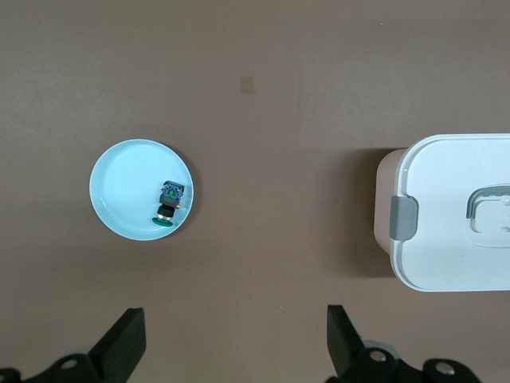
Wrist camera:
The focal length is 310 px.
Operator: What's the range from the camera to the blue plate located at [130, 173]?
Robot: around 565 millimetres
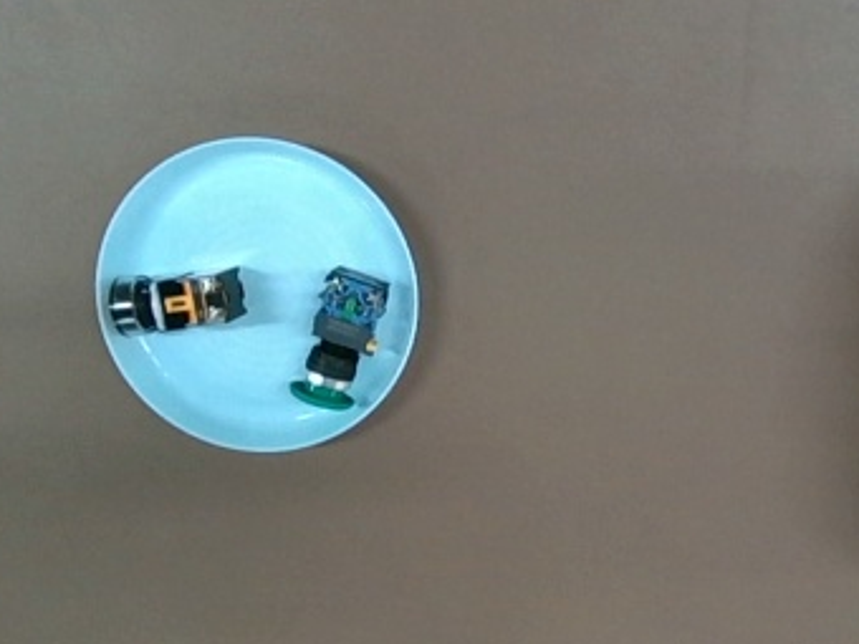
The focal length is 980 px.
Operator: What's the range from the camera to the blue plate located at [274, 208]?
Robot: around 572 millimetres
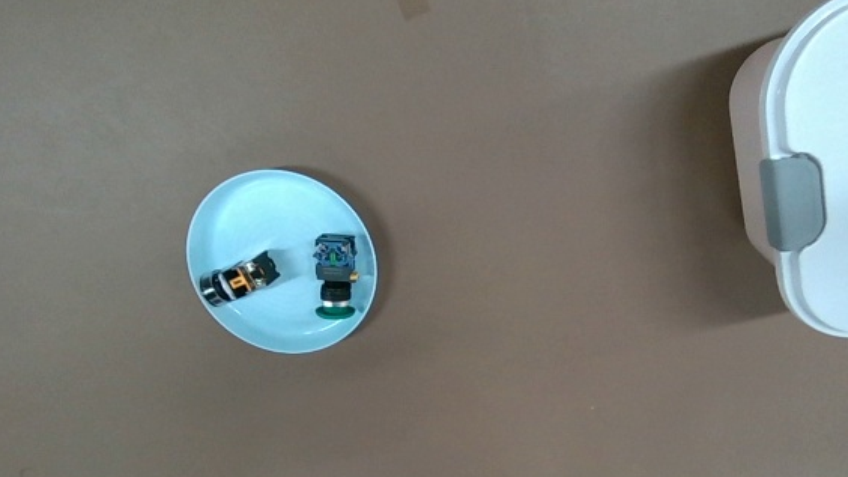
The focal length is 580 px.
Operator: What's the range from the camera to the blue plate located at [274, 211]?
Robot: around 559 millimetres
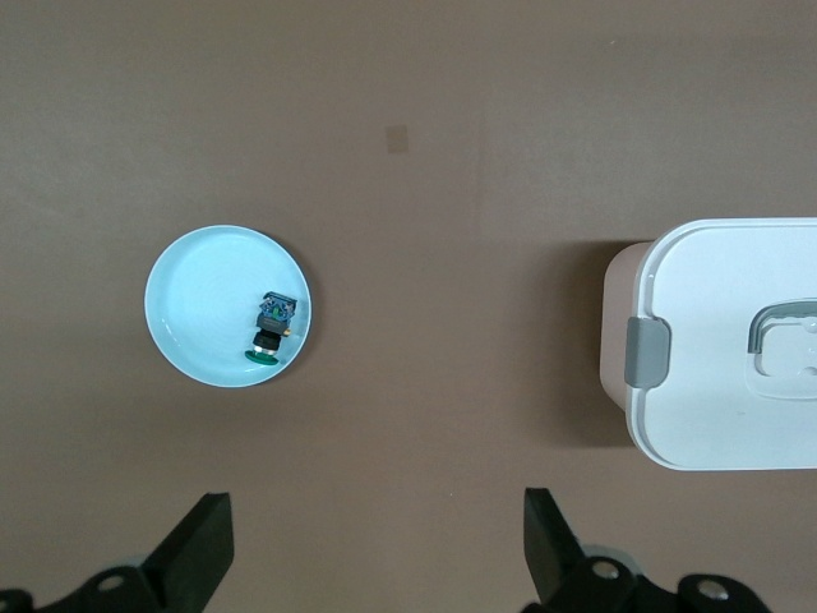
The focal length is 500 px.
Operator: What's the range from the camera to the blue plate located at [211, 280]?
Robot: around 566 millimetres
